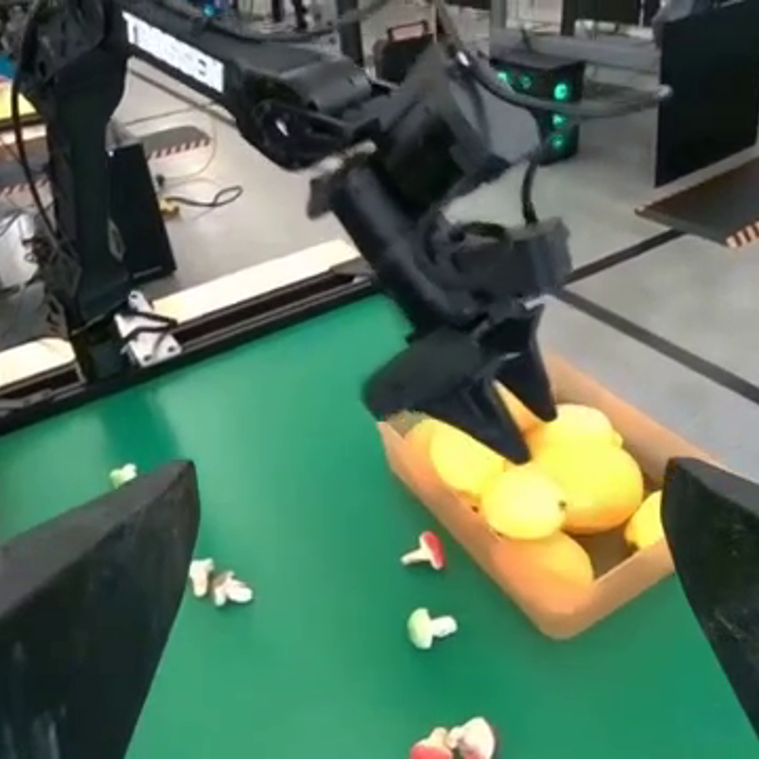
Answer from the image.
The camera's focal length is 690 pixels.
the yellow fruit at (x=523, y=496) depth estimate - 19.4 inches
wrist-cam end effector alignment to the yellow fruit at (x=523, y=496) - Right by 3.9 inches; down by 7.8 inches
